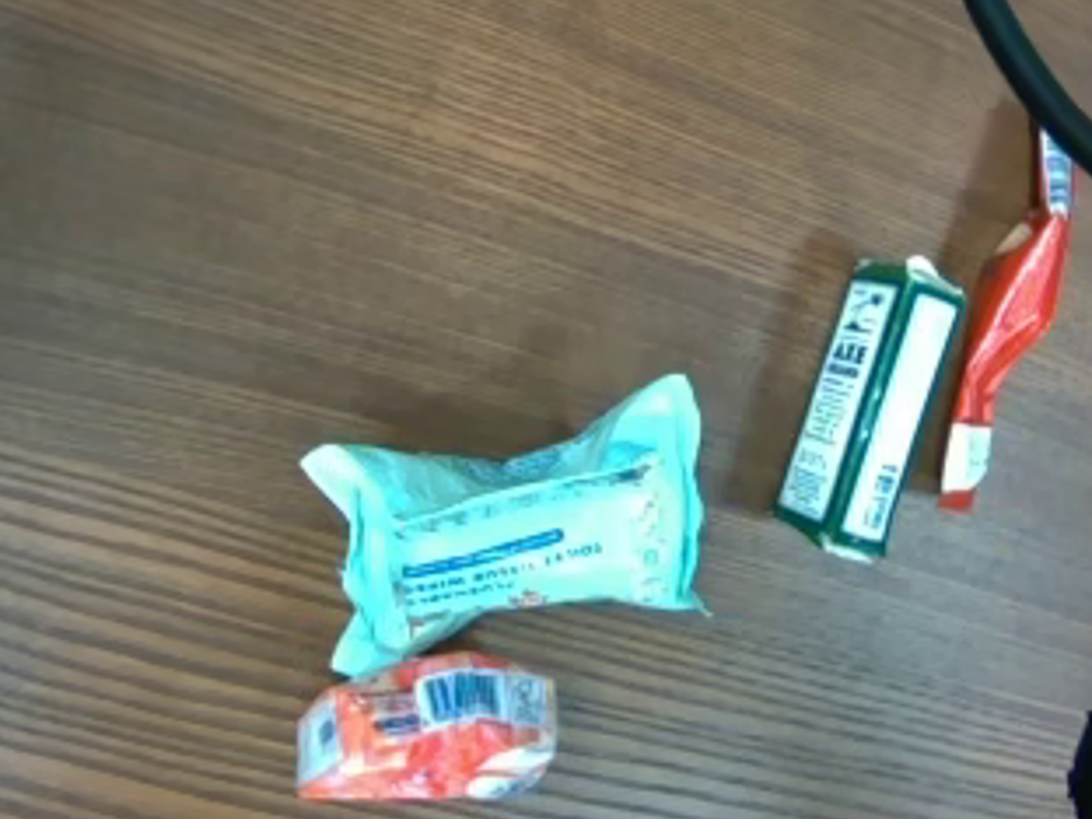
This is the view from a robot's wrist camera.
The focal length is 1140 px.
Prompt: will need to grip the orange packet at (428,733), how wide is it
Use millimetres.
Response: 40 mm

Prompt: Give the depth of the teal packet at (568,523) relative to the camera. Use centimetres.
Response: 33.6 cm

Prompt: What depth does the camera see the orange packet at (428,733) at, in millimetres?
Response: 329 mm

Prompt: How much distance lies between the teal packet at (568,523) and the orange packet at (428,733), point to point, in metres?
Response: 0.073 m

